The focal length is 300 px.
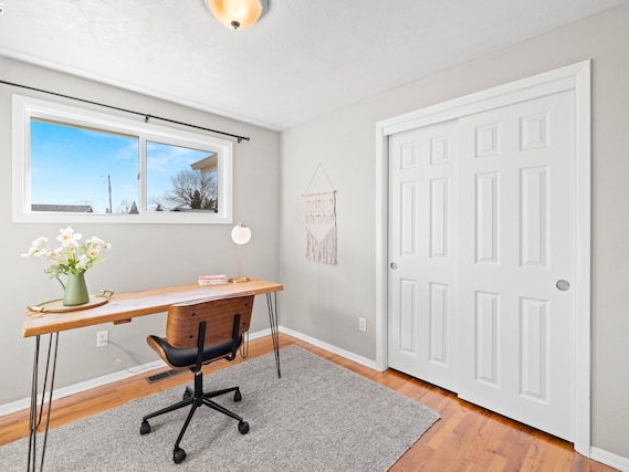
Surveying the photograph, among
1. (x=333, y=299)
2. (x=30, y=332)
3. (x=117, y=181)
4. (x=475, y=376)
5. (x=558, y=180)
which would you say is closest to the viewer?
(x=30, y=332)

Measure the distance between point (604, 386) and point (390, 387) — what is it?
1293mm

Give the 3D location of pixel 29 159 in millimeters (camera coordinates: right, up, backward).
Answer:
(-2117, 566, -2189)

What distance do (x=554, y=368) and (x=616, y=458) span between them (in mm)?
462

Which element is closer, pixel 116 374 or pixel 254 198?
pixel 116 374

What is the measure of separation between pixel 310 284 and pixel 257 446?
5.94ft

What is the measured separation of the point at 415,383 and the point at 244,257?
2.10 meters

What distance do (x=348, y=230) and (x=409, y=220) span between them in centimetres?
62

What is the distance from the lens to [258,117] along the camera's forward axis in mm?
3282

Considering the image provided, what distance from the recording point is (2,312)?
2048 millimetres

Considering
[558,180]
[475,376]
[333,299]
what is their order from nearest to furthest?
[558,180]
[475,376]
[333,299]

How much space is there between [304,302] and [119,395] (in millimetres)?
1876

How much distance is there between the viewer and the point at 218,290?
2504 mm

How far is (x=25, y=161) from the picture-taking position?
216cm

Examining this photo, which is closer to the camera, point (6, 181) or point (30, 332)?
point (30, 332)

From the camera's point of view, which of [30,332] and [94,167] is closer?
[30,332]

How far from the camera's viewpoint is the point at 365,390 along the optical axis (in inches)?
93.3

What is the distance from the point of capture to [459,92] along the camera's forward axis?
226 cm

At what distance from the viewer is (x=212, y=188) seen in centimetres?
327

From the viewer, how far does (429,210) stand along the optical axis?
2.47 m

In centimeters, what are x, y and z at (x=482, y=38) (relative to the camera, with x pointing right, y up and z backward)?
(105, 124, -192)

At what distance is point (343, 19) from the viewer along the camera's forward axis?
1729 mm

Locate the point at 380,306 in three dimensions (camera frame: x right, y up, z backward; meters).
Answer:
(0.59, -0.63, -2.73)
